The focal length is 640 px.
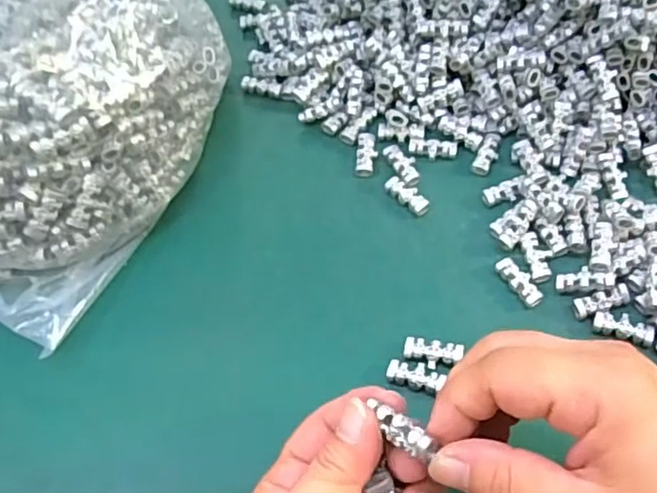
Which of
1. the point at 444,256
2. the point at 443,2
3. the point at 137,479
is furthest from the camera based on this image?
the point at 443,2

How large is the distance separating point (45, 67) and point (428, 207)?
8.52 inches

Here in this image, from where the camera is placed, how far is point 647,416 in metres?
0.18

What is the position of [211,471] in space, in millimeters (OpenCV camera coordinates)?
(-56, 108, 314)

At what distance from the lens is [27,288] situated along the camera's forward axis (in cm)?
37.8

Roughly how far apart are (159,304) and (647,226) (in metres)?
0.27

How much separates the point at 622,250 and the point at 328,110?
202mm

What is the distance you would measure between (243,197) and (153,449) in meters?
0.15

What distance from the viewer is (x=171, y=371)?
0.34 m

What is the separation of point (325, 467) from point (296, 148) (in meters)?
0.24

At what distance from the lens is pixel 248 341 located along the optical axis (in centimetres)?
34.8

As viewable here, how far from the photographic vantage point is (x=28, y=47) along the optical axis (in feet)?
1.14

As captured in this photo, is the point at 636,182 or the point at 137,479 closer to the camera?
the point at 137,479

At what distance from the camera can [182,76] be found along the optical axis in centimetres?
37.5

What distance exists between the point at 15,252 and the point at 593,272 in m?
0.31

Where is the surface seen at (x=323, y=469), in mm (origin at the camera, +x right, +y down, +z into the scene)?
(-1, 78, 224)

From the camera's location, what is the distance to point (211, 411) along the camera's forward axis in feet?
1.08

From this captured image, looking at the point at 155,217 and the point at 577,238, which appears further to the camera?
the point at 155,217

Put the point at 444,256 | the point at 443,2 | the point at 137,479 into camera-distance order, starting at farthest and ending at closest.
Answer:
the point at 443,2 → the point at 444,256 → the point at 137,479

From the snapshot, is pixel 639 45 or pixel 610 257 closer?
pixel 610 257

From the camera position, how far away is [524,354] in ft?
0.68

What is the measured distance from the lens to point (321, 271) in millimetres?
366

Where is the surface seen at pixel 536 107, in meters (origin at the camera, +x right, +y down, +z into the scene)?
(0.129, -0.086, 0.386)
